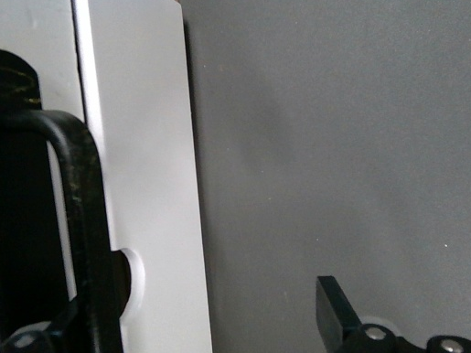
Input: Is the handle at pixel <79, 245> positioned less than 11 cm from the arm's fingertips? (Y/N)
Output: Y.
